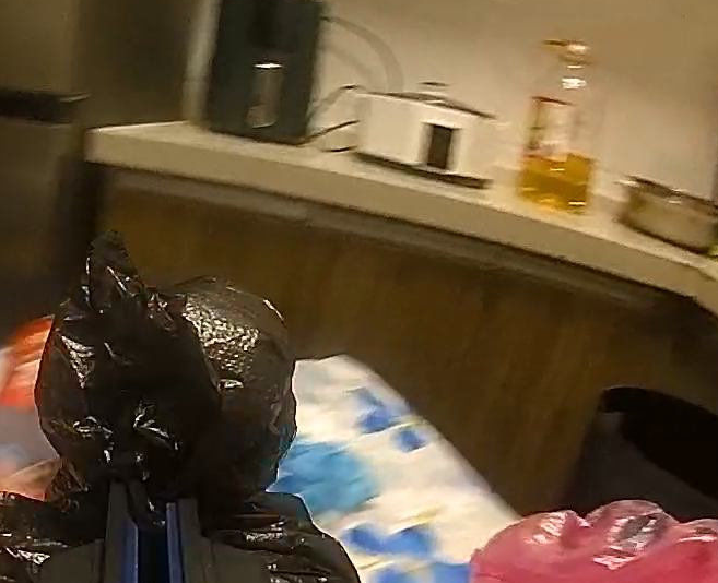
which one is more distant the surface at (511, 360) or the surface at (270, 448) Answer: It would be the surface at (511, 360).
depth of the surface at (571, 558)
Report lengths in millimeters. Answer: Estimated at 222 mm.
Range to the surface at (544, 218), in millimeters? Answer: Approximately 1023 mm.
How far into the scene is the surface at (618, 227), counting from the camera, in millimeters? Answer: About 1260 mm from the camera.
From the camera's point of view, which is nearer: the surface at (385, 300) or the surface at (388, 84)? Answer: The surface at (385, 300) is nearer.
distance the surface at (385, 300) and the surface at (571, 558)
Report lengths in millimeters. Answer: I'd say 820 mm.
